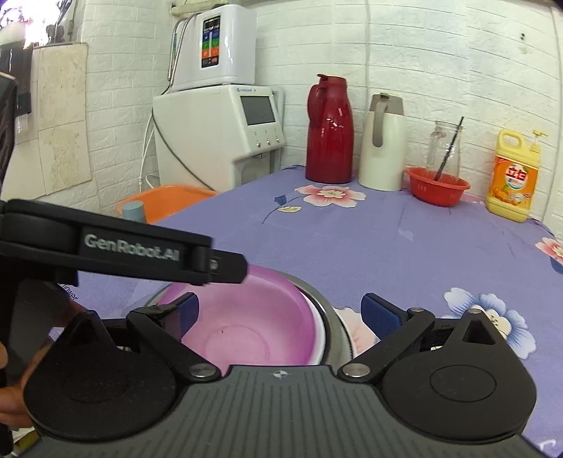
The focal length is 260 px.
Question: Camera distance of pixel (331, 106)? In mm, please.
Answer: 632

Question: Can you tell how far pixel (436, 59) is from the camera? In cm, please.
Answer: 54.2

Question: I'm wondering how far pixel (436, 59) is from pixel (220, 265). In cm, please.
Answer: 81.0

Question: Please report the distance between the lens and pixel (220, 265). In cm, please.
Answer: 13.7

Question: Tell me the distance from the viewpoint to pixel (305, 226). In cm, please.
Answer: 43.6

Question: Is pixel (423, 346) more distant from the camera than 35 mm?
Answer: Yes.

